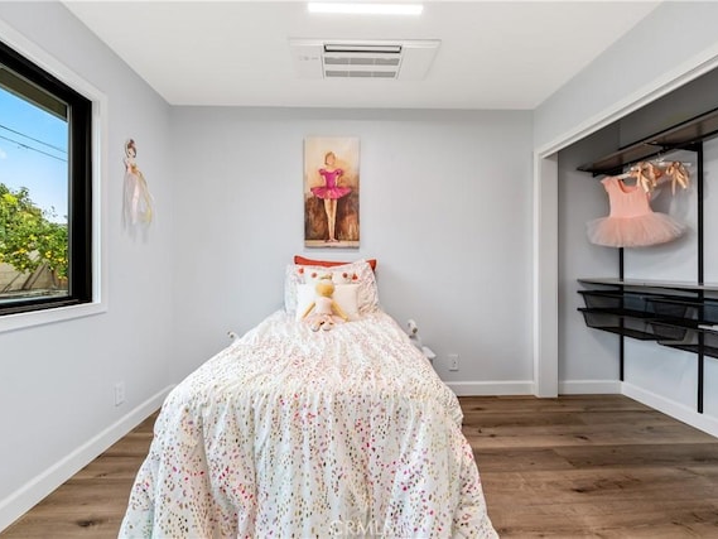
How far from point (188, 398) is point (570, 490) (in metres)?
1.81

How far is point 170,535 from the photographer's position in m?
1.24

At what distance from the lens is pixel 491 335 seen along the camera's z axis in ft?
10.6

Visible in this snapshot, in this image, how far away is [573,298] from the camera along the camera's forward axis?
3256 mm

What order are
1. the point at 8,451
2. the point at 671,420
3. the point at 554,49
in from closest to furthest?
the point at 8,451 → the point at 554,49 → the point at 671,420

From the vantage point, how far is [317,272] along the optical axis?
2851 millimetres

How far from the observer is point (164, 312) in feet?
9.68

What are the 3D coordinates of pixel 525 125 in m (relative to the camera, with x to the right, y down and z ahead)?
(1.39, -1.20, 3.22)

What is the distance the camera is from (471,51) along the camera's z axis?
7.54ft

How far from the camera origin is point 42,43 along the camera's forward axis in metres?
1.75

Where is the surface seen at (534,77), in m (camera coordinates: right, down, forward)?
(1.20, -1.32, 2.65)

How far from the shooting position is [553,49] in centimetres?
230

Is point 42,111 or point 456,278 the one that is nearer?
point 42,111

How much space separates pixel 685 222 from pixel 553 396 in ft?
5.20

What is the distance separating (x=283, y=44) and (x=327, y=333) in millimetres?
1700

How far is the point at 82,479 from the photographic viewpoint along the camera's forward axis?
1902mm

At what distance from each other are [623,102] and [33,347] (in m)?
3.24

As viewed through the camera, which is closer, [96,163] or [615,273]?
[96,163]

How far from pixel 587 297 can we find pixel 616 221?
678 millimetres

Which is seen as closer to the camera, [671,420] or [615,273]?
[671,420]

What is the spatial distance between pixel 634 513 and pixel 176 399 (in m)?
1.99

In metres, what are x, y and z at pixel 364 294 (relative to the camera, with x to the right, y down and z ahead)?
(0.03, 0.19, 2.86)

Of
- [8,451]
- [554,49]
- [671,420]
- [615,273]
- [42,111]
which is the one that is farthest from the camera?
[615,273]
